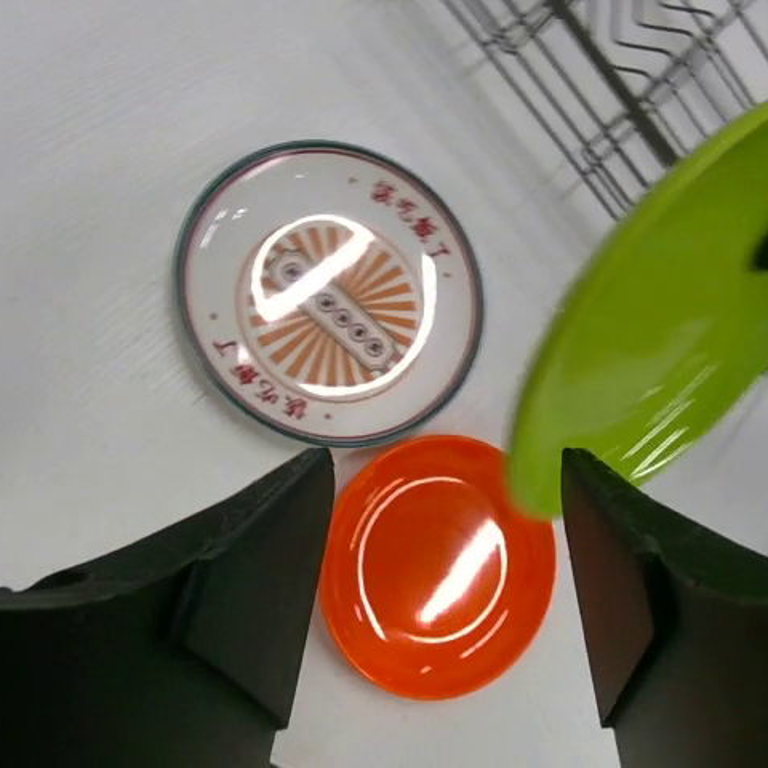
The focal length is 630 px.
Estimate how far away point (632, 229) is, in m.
0.133
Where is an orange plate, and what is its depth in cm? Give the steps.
Pixel: (439, 576)
Opposite edges: (366, 467), (502, 673)
Size in pixels = sqrt((502 - 366)**2 + (673 - 467)**2) = 247 px
Actual size ~ 14.8 cm
Depth = focal length * actual size / size in pixels = 630 * 14.8 / 247 = 37.7 cm
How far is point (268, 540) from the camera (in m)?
0.102
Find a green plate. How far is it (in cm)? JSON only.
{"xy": [666, 328], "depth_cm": 20.5}
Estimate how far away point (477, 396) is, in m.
0.406
